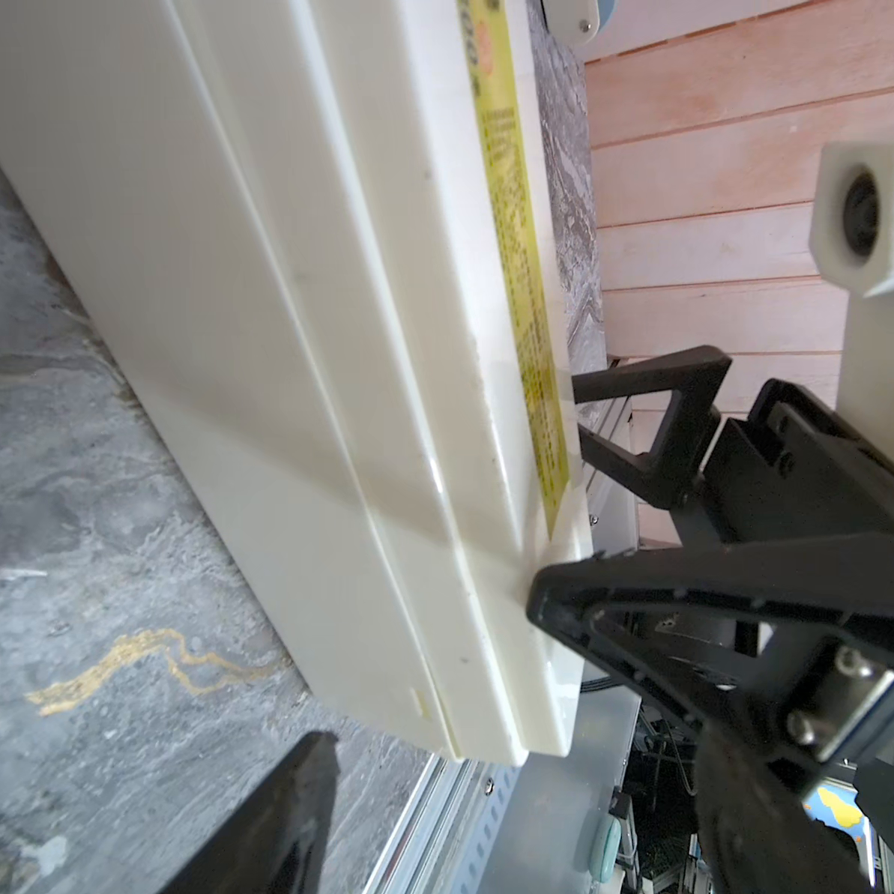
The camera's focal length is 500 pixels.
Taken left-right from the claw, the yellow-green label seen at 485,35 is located 0.005 metres to the left.
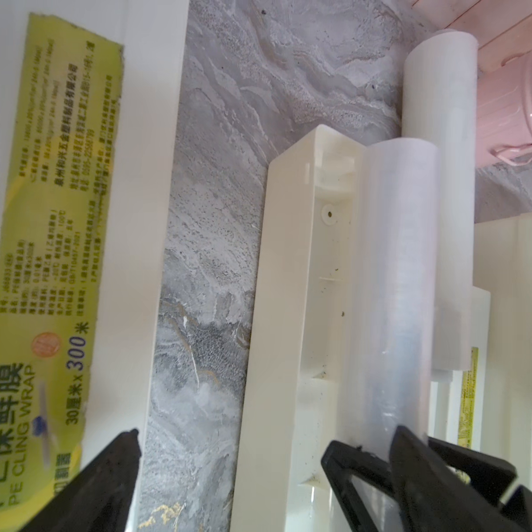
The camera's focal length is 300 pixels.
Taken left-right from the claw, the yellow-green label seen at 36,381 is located 0.075 metres to the left.
